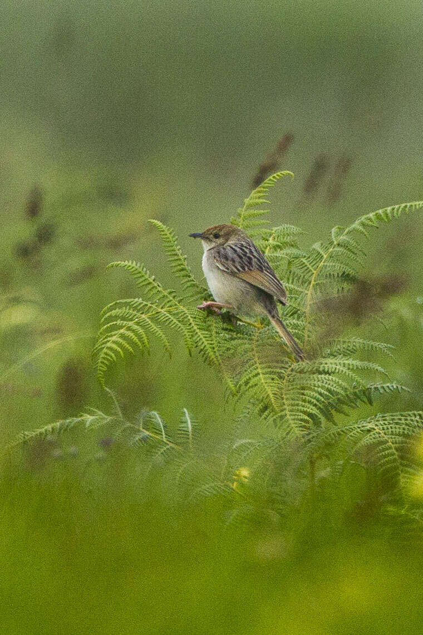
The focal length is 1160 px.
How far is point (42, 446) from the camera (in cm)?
47.7
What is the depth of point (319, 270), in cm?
50.4
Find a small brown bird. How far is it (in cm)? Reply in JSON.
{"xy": [241, 278], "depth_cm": 52.6}
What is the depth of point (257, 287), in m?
0.515
